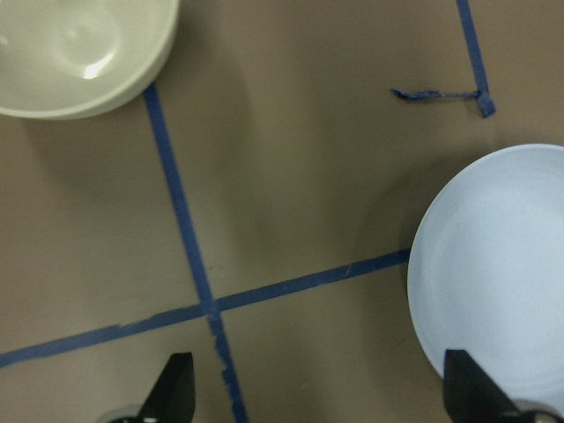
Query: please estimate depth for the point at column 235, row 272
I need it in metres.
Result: Approximately 0.293 metres
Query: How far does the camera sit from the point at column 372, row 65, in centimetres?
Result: Approximately 30.5 centimetres
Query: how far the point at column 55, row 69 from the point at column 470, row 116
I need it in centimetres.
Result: Approximately 29.9 centimetres
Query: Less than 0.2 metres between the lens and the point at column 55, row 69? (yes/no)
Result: No
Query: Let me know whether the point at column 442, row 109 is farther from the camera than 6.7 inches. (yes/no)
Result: Yes
